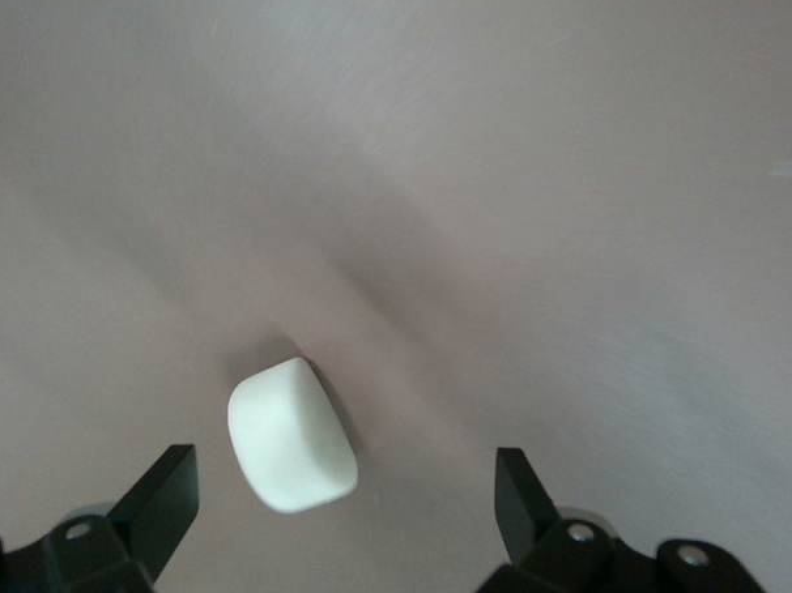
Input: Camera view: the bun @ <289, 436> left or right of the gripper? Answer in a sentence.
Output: From the hand's current position, the bun @ <289, 436> is to the left.
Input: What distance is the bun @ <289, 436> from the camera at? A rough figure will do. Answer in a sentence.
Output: The picture puts the bun @ <289, 436> at a depth of 21 centimetres.
